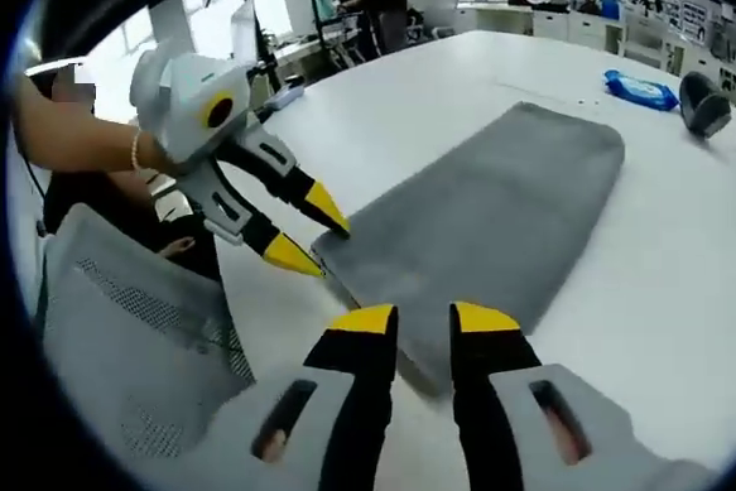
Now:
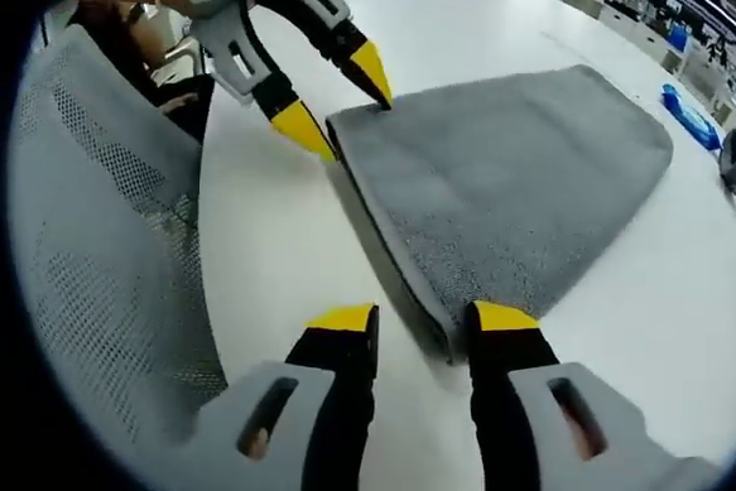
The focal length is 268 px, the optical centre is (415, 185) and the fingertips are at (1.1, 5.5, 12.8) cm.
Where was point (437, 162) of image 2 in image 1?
[404, 259]
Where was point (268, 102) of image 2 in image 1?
[256, 240]
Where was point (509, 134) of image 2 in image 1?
[457, 211]
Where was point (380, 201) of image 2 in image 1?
[367, 299]
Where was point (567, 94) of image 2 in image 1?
[508, 143]
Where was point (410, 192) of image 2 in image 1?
[391, 290]
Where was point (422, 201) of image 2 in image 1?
[397, 292]
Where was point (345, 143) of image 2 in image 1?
[329, 262]
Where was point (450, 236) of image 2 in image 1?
[428, 310]
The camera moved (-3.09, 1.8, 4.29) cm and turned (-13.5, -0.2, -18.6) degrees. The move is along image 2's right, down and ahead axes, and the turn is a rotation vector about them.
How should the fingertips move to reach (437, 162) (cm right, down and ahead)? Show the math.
In image 1: (404, 259)
Lens distortion: small
Corrected for the turn = (404, 259) rotated by (13.5, 0.2, 18.6) degrees = (393, 188)
Parallax in x = 393 - 437 = -44 px
Pixels from centre = 393 - 415 = -22 px
Depth = (focal length * move right - pixels from centre * move ahead) / parallax = (268 * (-3.09) - (-22) * 4.29) / (-44) = (-828.12 - (-94.38)) / (-44) = -733.74 / (-44) = 16.7 cm
Right of the camera = (x - centre x) * depth / focal length = (437 - 415) * 16.7 / 268 = 1.4 cm
Down from the camera = (y - centre y) * depth / focal length = (162 - 185) * 16.7 / 268 = -1.4 cm
Offset = (right, down, depth) - fingertips = (1.4, -1.4, 16.7) - (1.1, 5.5, 12.8) = (0.3, -6.9, 3.9) cm
Between the fingers? no
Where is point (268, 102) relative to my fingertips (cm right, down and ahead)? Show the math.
In image 1: (256, 240)
Lens distortion: too large to triangulate
Depth by eye: about 13.6 cm
Right of the camera: about -8.7 cm
Down from the camera: about -4.9 cm
Offset = (right, down, depth) - fingertips = (-8.7, -4.9, 13.6) - (1.1, 5.5, 12.8) = (-9.8, -10.4, 0.8) cm
Between the fingers? no
